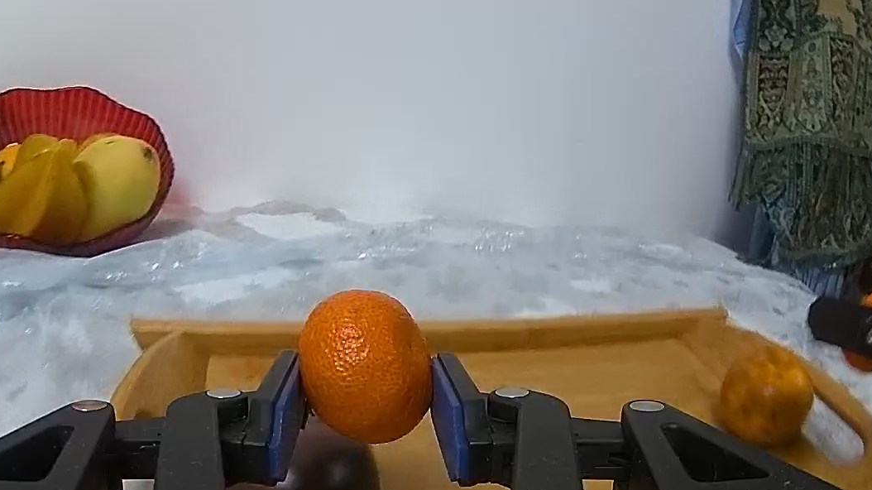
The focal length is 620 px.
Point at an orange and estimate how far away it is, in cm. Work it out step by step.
Pixel: (363, 353)
Edge pixels: (360, 290), (368, 443)
Apparent size = sqrt((368 - 360)**2 + (443 - 290)**2) = 153 px
Actual size ~ 3.5 cm
Depth = focal length * actual size / apparent size = 620 * 3.5 / 153 = 14.2 cm
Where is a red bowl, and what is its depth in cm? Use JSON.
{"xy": [69, 111], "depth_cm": 55.5}
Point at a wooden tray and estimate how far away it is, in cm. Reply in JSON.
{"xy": [597, 361], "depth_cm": 33.6}
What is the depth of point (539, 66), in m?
0.665
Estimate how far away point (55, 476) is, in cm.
7.0
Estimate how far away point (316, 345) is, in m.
0.136
